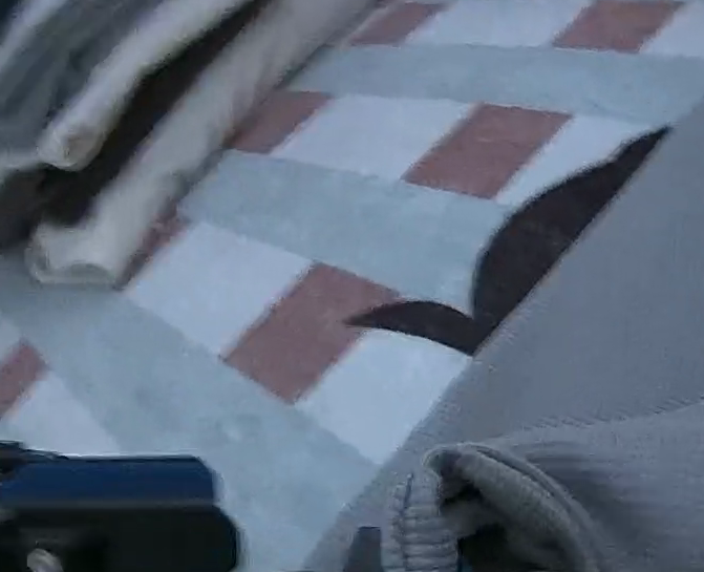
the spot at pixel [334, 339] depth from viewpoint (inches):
13
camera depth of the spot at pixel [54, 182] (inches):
19
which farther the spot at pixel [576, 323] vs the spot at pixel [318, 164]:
spot at pixel [318, 164]
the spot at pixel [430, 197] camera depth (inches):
15
